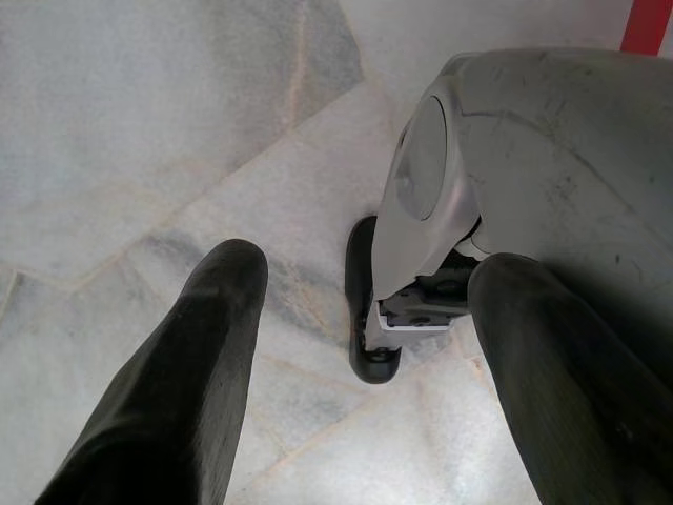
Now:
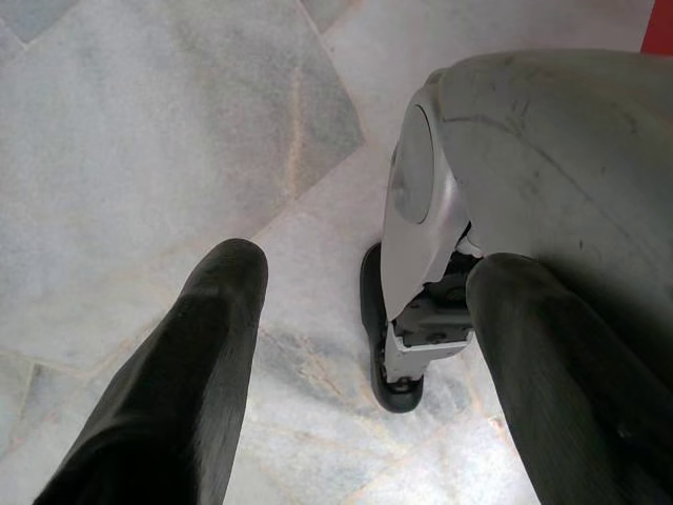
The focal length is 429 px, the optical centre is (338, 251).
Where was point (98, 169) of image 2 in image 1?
[101, 83]
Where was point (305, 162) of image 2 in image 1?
[306, 93]
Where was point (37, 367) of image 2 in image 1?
[19, 276]
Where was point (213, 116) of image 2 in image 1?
[220, 41]
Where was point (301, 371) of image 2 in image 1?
[286, 299]
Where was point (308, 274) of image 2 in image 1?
[301, 202]
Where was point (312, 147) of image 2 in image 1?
[314, 79]
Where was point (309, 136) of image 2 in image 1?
[312, 68]
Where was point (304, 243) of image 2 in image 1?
[299, 172]
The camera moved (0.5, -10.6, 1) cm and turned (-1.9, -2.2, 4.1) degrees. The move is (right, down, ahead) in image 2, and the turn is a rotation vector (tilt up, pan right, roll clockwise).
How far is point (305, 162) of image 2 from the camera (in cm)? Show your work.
Same point in image 1: (306, 93)
Lens distortion: small
Without the rotation = (306, 93) rotated by (1.9, 2.2, -4.1) degrees = (310, 79)
Disparity in y = 79 - 162 = -83 px
Pixels from centre = 79 - 251 = -172 px
Depth = (focal length × move down - pixels from centre × move ahead) / disparity = (429 × (-10.6) - (-172) × 1) / (-83) = (-4547.4 - (-172)) / (-83) = -4375.4 / (-83) = 52.7 cm
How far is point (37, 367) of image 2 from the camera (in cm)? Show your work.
Same point in image 1: (19, 276)
Lens distortion: small
Without the rotation = (19, 276) rotated by (1.9, 2.2, -4.1) degrees = (47, 283)
Disparity in y = 283 - 367 = -84 px
Pixels from centre = 283 - 251 = 32 px
Depth = (focal length × move down - pixels from centre × move ahead) / disparity = (429 × (-10.6) - 32 × 1) / (-84) = (-4547.4 - 32) / (-84) = -4579.4 / (-84) = 54.5 cm
